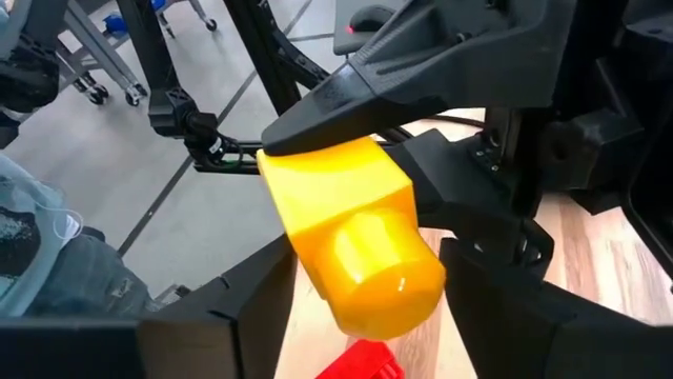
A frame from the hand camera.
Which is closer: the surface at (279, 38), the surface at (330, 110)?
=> the surface at (330, 110)
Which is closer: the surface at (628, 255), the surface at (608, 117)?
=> the surface at (608, 117)
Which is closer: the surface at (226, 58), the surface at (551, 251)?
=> the surface at (551, 251)
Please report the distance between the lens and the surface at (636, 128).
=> 9.6 cm
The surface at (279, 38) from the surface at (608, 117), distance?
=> 39.2 cm
